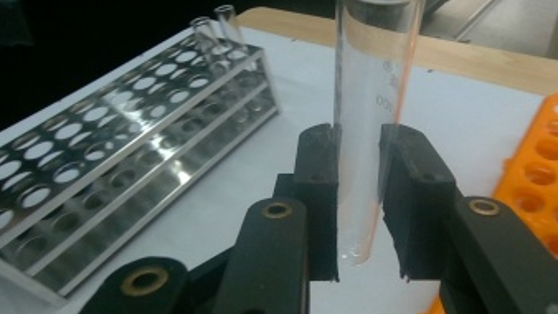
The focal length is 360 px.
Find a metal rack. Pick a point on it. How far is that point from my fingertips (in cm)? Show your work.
Where the fingertips would meet: pixel (361, 179), depth ≈ 11.2 cm
Metal rack: pixel (86, 177), depth ≈ 23.7 cm
Forward = object depth - fingertip depth = 23.7 - 11.2 = 12.5 cm
Right of the fingertips ≈ -17.3 cm
Down from the fingertips ≈ 0.6 cm
Distance = sqrt(forward^2 + right^2 + down^2) = sqrt(12.5^2 + (-17.3)^2 + 0.6^2) = 21.4 cm
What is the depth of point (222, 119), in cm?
31.4
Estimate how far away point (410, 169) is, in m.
0.080
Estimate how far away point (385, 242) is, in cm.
24.9
